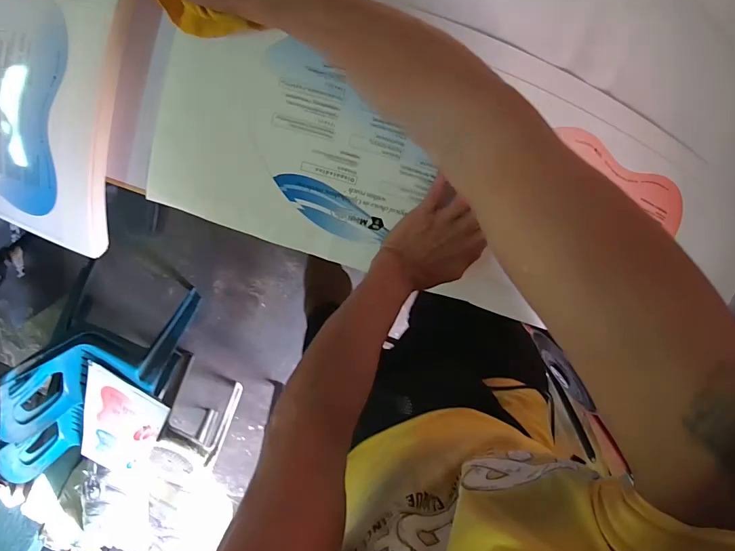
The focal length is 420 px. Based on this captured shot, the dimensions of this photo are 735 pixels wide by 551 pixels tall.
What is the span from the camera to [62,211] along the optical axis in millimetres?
436

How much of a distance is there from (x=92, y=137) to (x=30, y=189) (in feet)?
0.514

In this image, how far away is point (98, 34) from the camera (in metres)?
0.324

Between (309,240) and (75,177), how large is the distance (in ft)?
1.006

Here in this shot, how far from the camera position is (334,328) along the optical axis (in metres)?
0.367

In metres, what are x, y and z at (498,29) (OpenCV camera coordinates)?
(0.147, -0.253, 0.369)

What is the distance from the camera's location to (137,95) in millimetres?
396

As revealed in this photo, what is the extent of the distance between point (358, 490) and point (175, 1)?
0.526 metres

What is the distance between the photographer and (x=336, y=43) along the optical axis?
0.263 m

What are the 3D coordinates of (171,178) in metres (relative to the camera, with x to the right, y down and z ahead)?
(-0.235, -0.116, 0.454)

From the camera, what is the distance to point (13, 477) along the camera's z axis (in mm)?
1075

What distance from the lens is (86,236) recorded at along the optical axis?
46.4 cm

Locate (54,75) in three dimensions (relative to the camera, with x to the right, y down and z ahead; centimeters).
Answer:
(-35.7, -23.0, 33.9)

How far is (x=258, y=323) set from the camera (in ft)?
5.082

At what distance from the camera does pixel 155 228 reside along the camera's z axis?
1.317 m
